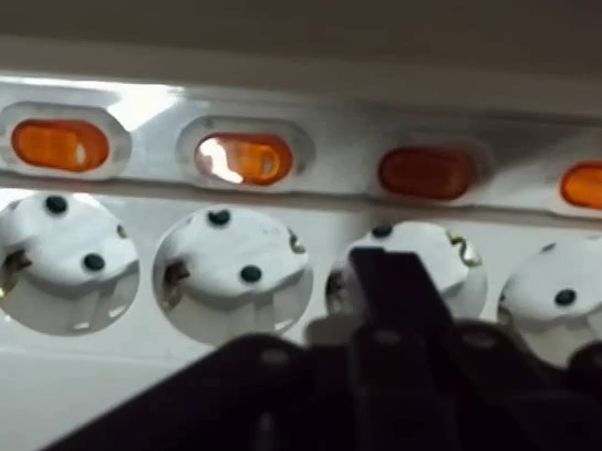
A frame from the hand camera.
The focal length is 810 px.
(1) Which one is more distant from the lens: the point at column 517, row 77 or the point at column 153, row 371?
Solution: the point at column 153, row 371
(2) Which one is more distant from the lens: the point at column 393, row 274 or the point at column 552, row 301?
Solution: the point at column 552, row 301
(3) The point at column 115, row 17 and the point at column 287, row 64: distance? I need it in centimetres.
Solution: 4.6 centimetres
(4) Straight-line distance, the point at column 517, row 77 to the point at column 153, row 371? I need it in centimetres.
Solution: 14.0 centimetres
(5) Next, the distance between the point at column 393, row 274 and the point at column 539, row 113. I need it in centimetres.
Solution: 5.7 centimetres
